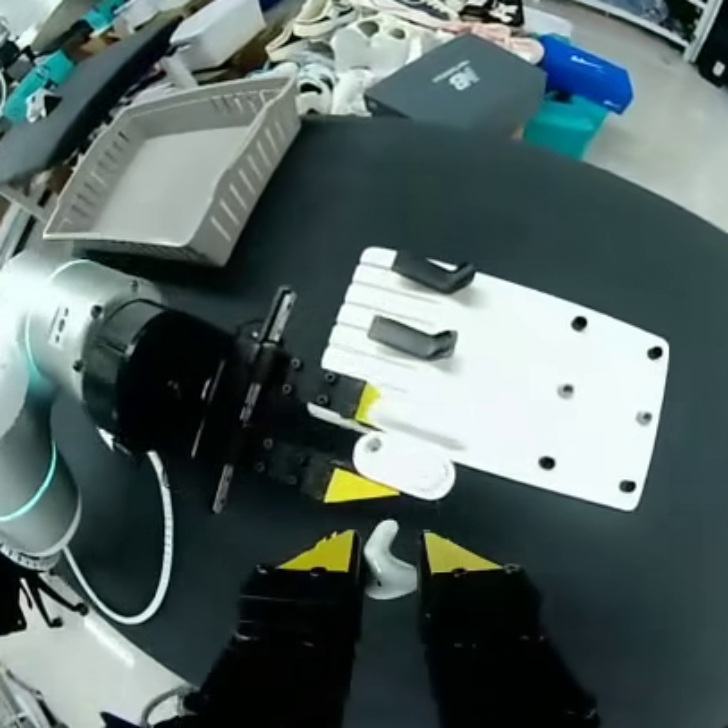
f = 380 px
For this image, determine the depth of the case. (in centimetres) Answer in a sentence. It's roughly 17.6 cm from the lens.
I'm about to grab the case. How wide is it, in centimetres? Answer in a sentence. It's about 2.6 cm across.
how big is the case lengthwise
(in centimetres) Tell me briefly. About 4.9 cm.
